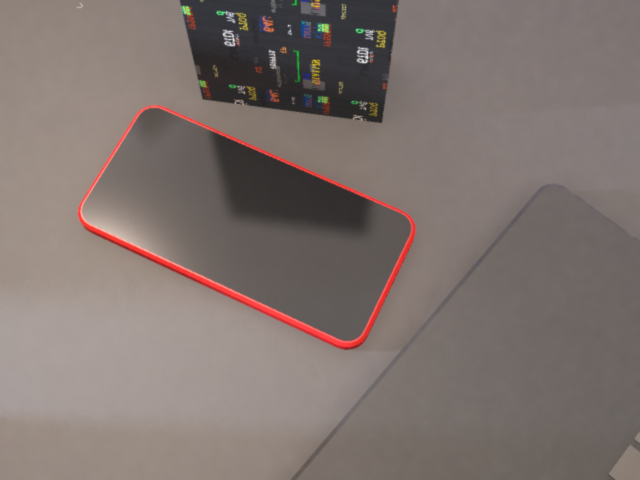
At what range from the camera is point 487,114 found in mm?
459

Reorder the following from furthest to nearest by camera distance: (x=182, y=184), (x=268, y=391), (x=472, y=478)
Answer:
1. (x=182, y=184)
2. (x=268, y=391)
3. (x=472, y=478)

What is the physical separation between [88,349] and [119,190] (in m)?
0.076

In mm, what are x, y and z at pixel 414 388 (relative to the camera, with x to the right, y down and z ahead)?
(40, 64, 397)

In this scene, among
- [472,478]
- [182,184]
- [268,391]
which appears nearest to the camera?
[472,478]

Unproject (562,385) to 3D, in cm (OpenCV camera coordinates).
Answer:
(10.4, 6.2, 39.7)

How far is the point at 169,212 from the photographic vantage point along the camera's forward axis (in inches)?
16.95

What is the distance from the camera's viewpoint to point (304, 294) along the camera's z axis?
416mm

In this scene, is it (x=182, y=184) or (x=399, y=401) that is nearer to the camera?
(x=399, y=401)

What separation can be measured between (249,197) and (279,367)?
8.1cm

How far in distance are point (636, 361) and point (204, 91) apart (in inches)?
9.32

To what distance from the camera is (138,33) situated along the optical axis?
1.563ft

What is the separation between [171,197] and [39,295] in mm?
75

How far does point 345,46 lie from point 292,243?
0.092 m

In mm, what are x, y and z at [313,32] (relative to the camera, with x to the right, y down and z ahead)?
(-3, -88, 393)

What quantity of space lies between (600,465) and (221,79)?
242 millimetres

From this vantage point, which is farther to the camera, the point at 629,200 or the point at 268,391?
the point at 629,200

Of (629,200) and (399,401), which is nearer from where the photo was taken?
(399,401)

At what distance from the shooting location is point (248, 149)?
0.443 m

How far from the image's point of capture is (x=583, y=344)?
0.404 meters

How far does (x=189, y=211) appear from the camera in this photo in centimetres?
43.1

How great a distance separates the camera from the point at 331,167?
44.8 cm

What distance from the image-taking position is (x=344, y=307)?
0.414 m
